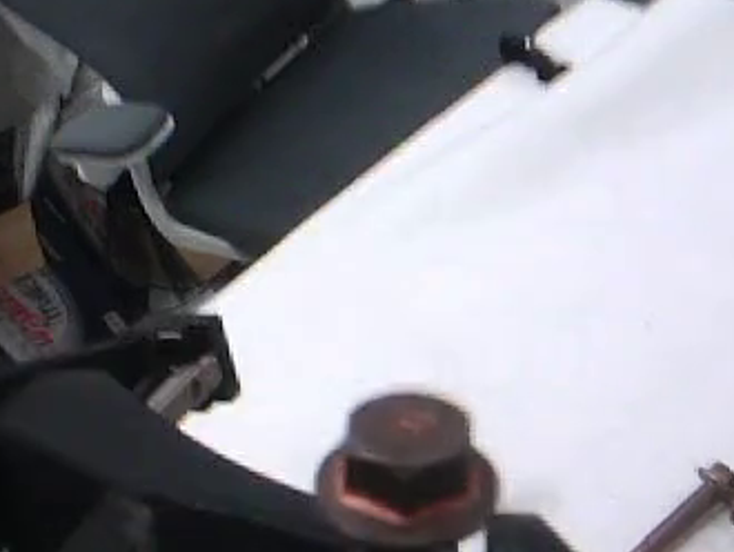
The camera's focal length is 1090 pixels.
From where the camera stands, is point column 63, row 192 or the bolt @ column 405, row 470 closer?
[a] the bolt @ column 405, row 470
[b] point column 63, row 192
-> [a]
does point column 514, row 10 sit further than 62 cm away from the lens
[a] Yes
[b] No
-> [a]
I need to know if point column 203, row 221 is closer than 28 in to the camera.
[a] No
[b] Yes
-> [a]
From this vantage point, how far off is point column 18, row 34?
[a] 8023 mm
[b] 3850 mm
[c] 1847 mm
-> [c]
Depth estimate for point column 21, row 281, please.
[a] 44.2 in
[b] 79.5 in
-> [b]
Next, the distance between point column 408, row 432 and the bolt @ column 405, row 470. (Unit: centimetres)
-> 0.5 cm
